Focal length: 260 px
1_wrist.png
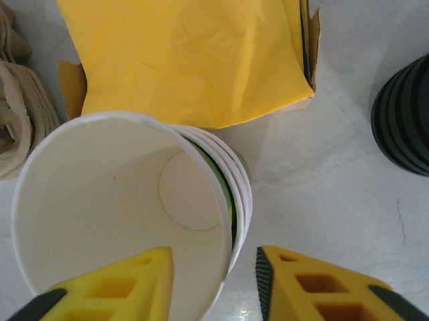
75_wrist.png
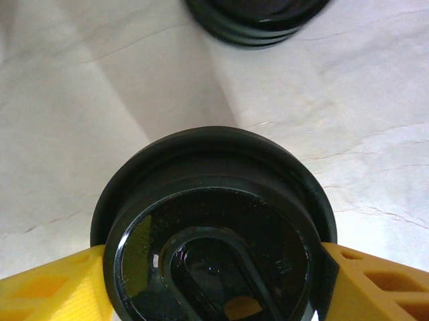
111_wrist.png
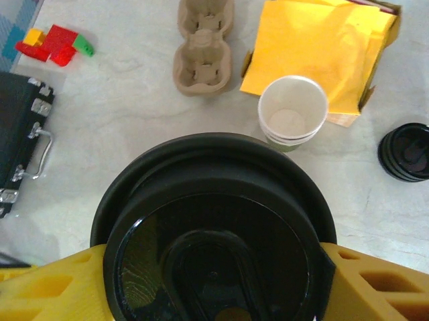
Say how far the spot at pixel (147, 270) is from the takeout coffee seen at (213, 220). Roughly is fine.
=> Roughly 3 cm in a straight line.
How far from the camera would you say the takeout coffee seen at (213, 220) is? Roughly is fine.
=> Looks like 8 cm.
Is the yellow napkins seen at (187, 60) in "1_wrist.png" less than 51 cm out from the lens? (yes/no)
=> yes
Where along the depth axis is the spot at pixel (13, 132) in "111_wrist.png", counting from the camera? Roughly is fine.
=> That's 52 cm.
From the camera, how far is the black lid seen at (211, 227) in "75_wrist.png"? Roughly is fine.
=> The depth is 8 cm.
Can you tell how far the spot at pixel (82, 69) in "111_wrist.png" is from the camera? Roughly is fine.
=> Depth: 59 cm.
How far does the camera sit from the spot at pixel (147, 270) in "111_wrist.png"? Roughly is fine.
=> It's about 8 cm away.
